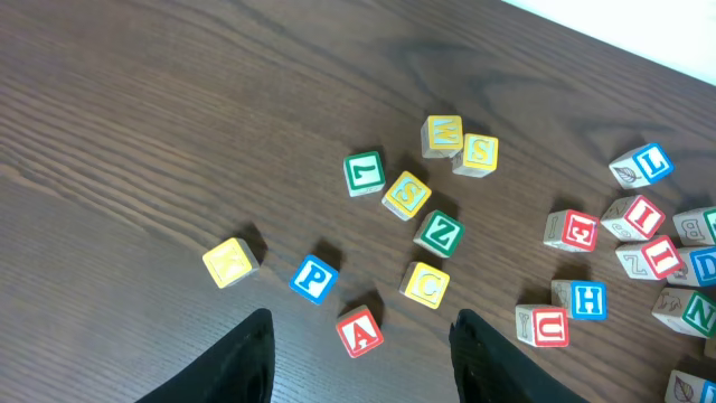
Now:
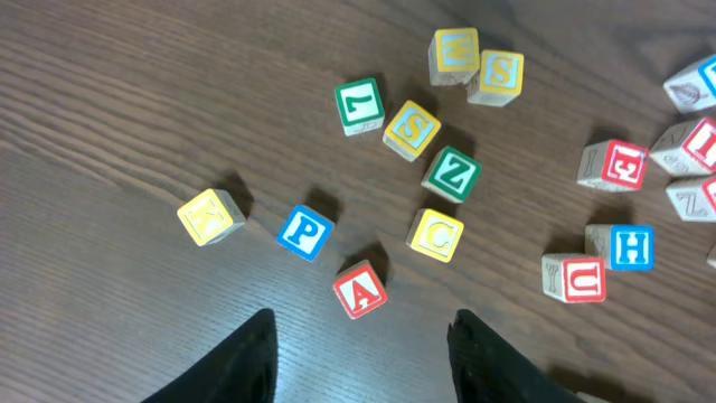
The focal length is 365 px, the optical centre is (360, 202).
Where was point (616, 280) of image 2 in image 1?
[578, 328]
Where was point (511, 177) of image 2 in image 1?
[489, 237]
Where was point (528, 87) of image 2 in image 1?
[502, 163]
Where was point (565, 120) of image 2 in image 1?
[532, 191]
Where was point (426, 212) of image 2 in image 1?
[418, 264]
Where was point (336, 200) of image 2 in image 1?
[340, 252]
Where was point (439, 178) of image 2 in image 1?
[429, 236]
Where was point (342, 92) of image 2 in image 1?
[351, 161]
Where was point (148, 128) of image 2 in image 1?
[178, 182]
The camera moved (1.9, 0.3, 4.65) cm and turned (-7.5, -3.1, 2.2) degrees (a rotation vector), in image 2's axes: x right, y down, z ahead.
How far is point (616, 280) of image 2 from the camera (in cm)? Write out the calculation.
In image 1: (578, 328)
Lens distortion: small
With the camera's turn undone = (578, 328) rotated by (7.5, 3.1, -2.2) degrees = (601, 271)
Shift in x = 601 - 616 = -15 px
Pixels from centre = 601 - 360 = 241 px
Depth = (focal length * move right - pixels from centre * move ahead) / shift = (365 * 1.9 - 241 * 4.65) / (-15) = (693.5 - 1120.65) / (-15) = -427.15 / (-15) = 28.5 cm
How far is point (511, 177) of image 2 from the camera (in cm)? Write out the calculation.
In image 1: (489, 237)
Lens distortion: small
With the camera's turn undone = (489, 237) rotated by (7.5, 3.1, -2.2) degrees = (512, 184)
Shift in y = 184 - 177 = 7 px, too small to triangulate
Depth by eye ~ 28.5 cm
